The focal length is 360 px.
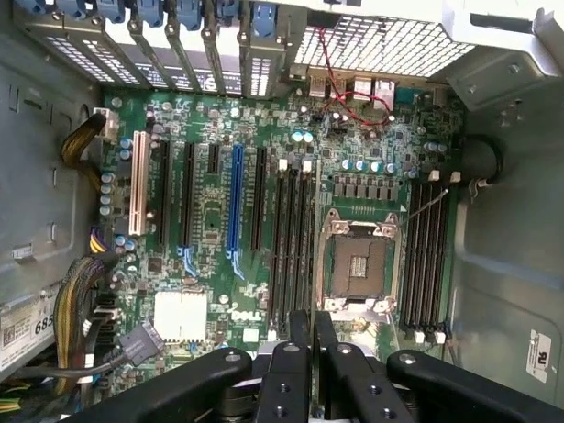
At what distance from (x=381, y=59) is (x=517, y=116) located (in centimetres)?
11.5

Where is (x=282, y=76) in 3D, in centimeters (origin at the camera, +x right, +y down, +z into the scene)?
(0.1, -11.4, 30.8)

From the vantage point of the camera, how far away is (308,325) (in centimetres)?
13.7

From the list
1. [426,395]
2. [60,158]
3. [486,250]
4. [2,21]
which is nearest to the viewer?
[426,395]

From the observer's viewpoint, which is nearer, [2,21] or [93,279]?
[2,21]

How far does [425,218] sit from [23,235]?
0.318m

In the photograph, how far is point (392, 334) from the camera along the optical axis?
34.2cm

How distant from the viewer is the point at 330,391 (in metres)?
0.101

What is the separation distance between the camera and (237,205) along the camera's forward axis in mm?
314

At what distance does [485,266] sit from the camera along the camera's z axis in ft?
1.001

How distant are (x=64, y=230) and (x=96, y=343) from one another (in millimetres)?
105

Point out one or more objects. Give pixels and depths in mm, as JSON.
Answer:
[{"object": "CPU socket", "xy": [359, 264], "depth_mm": 336}]

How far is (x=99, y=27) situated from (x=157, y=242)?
17.4cm

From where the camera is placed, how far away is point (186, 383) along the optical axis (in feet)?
0.286

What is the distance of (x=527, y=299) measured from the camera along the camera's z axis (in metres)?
0.258

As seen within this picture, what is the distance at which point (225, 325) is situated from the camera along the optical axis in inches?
12.76

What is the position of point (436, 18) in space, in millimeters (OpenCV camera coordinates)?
(76, -95, 178)

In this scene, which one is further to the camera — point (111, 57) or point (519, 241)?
point (519, 241)
